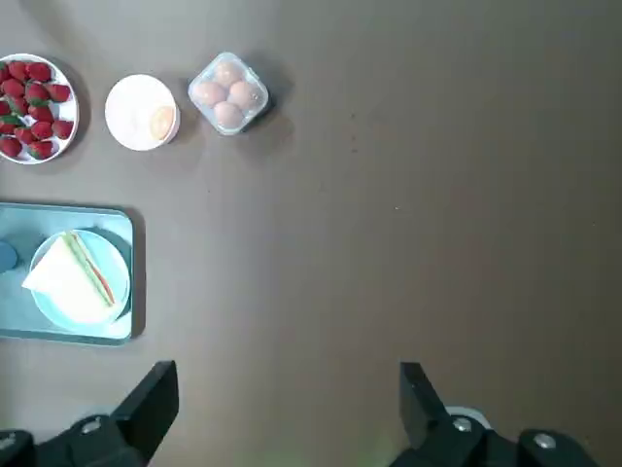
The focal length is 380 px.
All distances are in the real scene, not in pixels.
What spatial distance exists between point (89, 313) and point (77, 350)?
96mm

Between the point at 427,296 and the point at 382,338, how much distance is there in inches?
4.18

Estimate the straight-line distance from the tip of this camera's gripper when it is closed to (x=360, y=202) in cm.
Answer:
49.9

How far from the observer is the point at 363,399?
2.199ft

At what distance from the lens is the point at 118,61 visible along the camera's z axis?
639 mm

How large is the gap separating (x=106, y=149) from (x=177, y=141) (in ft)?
0.428

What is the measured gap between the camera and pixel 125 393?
0.704 metres

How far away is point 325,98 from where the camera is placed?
2.033 feet

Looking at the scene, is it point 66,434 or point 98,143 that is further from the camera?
point 98,143

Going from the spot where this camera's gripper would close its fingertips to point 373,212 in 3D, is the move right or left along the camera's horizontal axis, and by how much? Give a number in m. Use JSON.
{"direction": "right", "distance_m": 0.112}

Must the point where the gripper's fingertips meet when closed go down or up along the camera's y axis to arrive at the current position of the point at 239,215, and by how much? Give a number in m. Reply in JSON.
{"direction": "up", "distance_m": 0.089}

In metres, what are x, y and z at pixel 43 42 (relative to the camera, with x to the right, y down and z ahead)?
(-0.464, -0.333, 0.645)

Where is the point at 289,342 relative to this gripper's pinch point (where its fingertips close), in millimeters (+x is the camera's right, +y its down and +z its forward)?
(-33, 137, 514)

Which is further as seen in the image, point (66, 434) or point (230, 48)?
point (230, 48)

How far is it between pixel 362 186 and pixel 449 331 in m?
0.290

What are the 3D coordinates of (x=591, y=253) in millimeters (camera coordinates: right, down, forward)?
(459, 30, 614)

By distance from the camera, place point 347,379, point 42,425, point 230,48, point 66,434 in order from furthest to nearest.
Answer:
1. point 42,425
2. point 347,379
3. point 230,48
4. point 66,434

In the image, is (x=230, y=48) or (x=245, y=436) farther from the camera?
(x=245, y=436)

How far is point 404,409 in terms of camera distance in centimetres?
13.0

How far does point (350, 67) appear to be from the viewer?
2.006 feet

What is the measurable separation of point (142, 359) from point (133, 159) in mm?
366

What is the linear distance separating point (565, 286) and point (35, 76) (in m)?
0.951

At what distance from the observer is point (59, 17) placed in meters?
0.639

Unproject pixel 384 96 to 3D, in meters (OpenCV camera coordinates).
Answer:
(0.118, -0.226, 0.612)

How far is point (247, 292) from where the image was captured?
0.666 metres

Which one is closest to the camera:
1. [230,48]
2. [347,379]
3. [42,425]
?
[230,48]

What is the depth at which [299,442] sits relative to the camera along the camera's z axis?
27.09 inches
